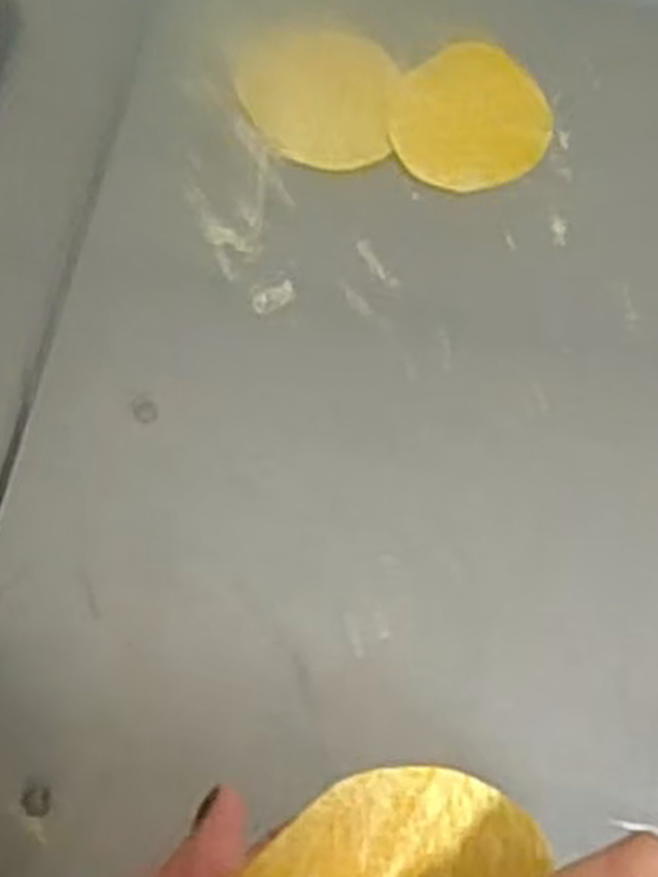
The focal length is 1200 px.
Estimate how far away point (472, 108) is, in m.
0.604
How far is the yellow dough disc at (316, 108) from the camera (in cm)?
60.7
